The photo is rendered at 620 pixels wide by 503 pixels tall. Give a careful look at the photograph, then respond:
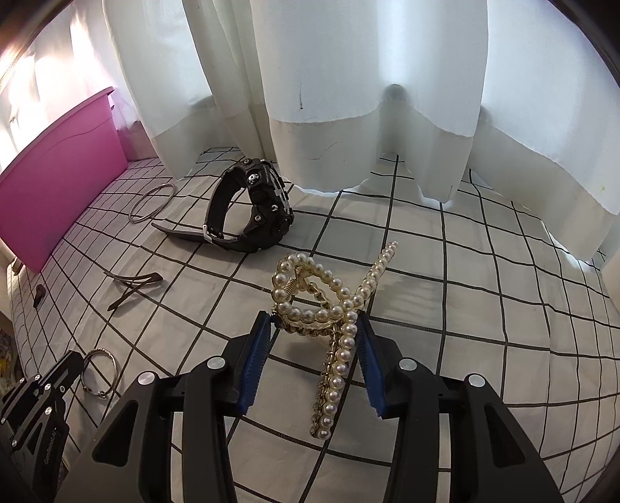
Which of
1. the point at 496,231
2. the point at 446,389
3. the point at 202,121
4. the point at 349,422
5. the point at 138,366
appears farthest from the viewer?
the point at 202,121

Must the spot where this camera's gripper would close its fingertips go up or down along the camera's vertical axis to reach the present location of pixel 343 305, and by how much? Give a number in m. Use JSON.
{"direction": "up", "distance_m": 0.019}

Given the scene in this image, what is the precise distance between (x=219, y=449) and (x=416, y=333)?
4.59 inches

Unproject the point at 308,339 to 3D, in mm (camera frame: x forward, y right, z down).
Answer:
(129, -2, 42)

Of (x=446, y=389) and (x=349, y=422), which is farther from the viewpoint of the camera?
(x=349, y=422)

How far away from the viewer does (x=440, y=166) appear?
0.539 feet

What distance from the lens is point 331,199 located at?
20.5 cm

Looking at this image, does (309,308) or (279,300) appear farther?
(309,308)

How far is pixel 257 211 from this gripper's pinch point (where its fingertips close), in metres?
0.08

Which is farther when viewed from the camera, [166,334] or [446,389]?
[166,334]

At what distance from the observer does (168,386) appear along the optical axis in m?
0.07

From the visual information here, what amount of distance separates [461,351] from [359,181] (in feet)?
0.54

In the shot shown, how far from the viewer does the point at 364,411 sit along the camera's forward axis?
10.1cm

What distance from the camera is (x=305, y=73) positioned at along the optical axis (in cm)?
12.7

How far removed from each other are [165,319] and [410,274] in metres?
0.17

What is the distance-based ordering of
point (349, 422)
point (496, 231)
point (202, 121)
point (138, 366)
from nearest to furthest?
point (349, 422), point (138, 366), point (496, 231), point (202, 121)

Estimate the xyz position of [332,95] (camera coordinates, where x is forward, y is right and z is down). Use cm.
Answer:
(14.1, 1.5, -12.1)

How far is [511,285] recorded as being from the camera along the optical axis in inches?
5.21

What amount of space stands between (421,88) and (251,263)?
8.25 inches

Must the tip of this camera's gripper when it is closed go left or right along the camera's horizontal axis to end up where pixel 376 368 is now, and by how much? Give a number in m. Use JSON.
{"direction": "right", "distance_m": 0.021}

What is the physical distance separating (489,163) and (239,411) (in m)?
0.30

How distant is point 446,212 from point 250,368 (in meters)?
0.20

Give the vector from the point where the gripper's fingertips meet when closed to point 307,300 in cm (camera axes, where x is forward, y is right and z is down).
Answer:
(1.4, -0.4, -1.4)

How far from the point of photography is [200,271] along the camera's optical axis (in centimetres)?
16.7

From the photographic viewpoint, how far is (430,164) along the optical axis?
0.17m

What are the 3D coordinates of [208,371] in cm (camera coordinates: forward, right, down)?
(7.0, -3.5, 3.7)

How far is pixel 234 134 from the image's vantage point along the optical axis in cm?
23.6
